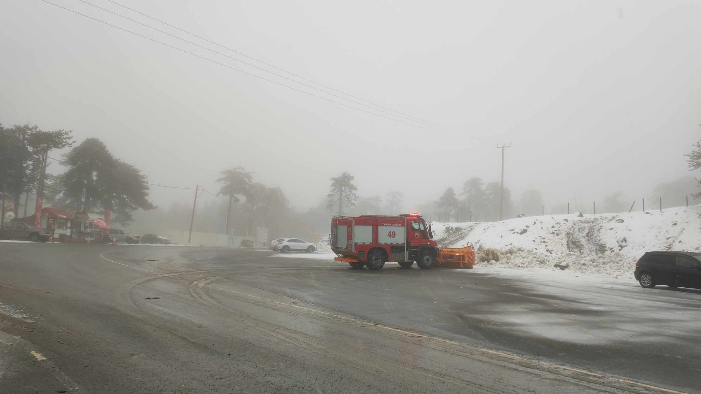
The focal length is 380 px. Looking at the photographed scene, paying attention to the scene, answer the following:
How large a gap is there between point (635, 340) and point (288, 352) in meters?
6.02

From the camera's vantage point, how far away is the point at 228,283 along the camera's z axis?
492 inches

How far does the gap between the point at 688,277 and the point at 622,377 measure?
13.9m

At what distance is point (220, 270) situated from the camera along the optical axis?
1738cm

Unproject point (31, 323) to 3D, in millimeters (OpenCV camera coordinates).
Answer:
(-5274, 2084, 6355)

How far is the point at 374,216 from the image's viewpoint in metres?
20.6

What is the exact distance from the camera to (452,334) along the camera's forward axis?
6.75 meters

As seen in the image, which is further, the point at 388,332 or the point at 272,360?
the point at 388,332

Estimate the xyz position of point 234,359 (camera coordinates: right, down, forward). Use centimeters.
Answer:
(-148, 208, 491)

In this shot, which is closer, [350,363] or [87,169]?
[350,363]

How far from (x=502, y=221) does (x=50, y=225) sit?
44.9 m

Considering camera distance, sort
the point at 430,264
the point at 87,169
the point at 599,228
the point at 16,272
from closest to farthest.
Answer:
1. the point at 16,272
2. the point at 430,264
3. the point at 599,228
4. the point at 87,169

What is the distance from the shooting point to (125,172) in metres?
58.0

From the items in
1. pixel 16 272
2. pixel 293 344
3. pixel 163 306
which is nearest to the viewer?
pixel 293 344

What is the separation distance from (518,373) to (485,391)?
928 millimetres

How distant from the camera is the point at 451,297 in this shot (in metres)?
11.2

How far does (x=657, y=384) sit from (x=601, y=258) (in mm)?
23931

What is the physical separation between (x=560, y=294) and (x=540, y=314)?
14.4 ft

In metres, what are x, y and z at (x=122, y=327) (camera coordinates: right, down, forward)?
(-3.72, 2.13, 6.27)

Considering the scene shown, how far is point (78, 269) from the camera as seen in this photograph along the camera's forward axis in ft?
46.6

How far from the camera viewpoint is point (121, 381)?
13.5ft

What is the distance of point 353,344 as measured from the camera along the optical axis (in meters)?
5.88

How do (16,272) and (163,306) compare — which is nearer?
(163,306)
